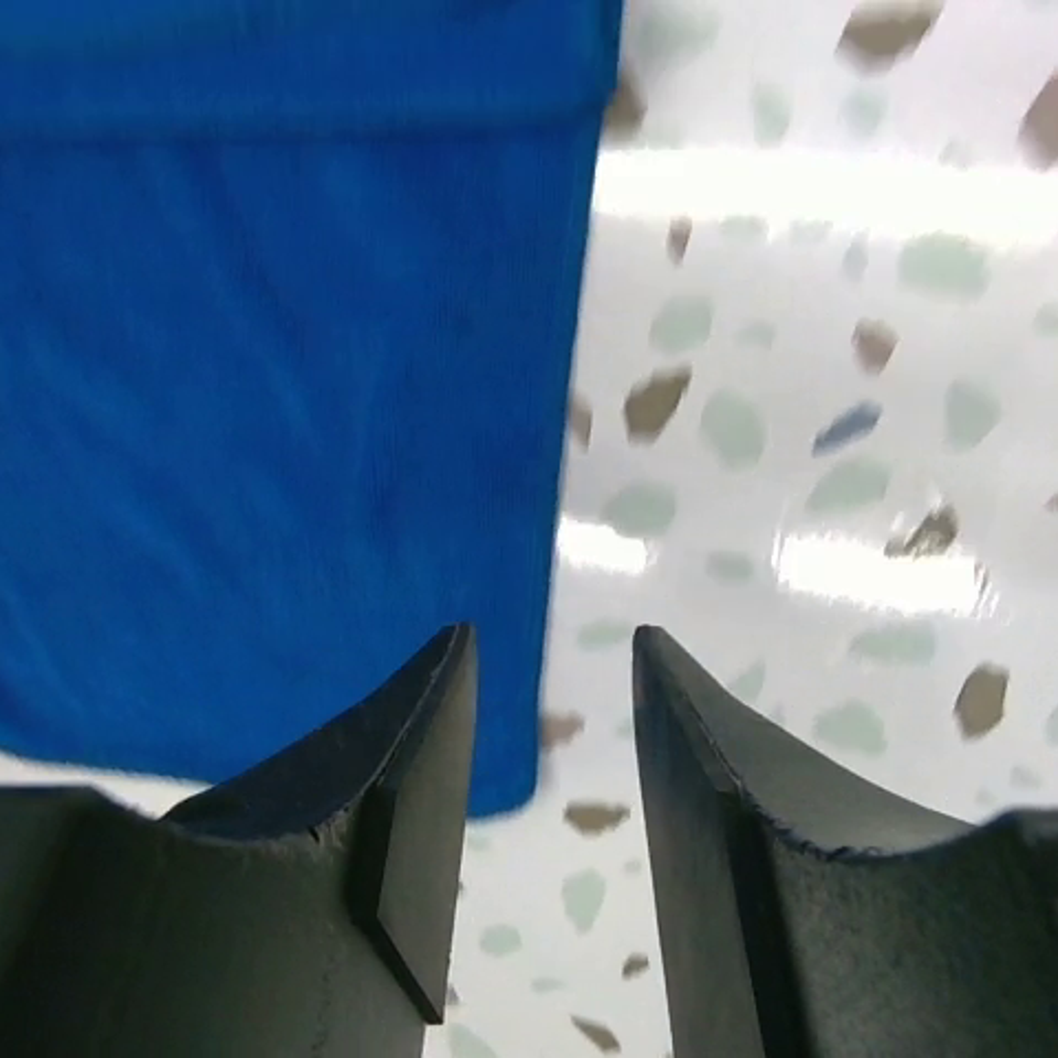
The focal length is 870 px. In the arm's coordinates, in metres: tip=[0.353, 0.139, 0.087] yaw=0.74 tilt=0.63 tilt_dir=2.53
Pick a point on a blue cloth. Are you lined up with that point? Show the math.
Blue cloth: at (212, 276)
Spot straight below the gripper: (604, 532)
Error right in the image ≈ -0.100 m
Error up in the image ≈ 0.064 m
Image right, in the arm's axes = (cos(yaw), sin(yaw)) = (cos(0.74), sin(0.74)) = (0.738, 0.674)
Image up, in the arm's axes = (-sin(yaw), cos(yaw)) = (-0.674, 0.738)
Move = error right × image right + error up × image up = -0.100 × (0.738, 0.674) + 0.064 × (-0.674, 0.738) = (-0.117, -0.020) m
Target = tip + move = (0.353, 0.139) + (-0.117, -0.020) = (0.236, 0.119) m
Length of the move = √((-0.117)² + (-0.020)²) = 0.119 m
Lined up (within 0.02 m)? 0.119 ≥ 0.02, so no
